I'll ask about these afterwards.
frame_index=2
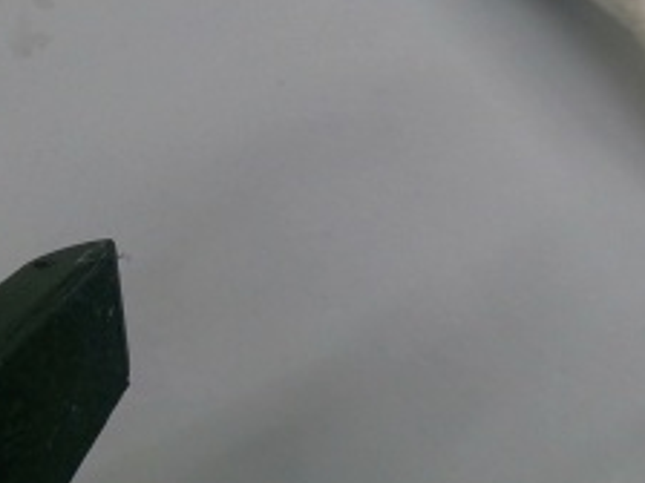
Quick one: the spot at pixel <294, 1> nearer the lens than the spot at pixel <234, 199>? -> No.
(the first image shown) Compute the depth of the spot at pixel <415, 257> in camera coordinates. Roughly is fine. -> About 0.15 meters.
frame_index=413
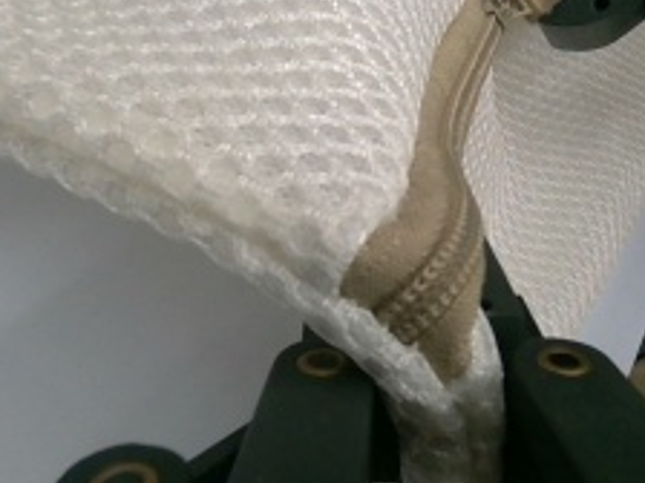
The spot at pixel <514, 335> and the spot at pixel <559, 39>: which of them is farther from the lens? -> The spot at pixel <559, 39>.
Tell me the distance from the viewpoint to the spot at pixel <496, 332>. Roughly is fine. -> About 0.08 meters.
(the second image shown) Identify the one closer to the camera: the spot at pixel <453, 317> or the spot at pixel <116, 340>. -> The spot at pixel <453, 317>.
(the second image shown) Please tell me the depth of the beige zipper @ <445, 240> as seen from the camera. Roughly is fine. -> About 0.07 meters.
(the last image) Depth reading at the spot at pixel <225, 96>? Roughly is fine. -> About 0.08 meters.
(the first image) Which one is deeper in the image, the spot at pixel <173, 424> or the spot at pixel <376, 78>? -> The spot at pixel <376, 78>.
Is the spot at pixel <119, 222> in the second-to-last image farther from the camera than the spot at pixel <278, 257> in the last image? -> Yes.
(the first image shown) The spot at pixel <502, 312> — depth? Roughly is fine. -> About 0.15 meters.
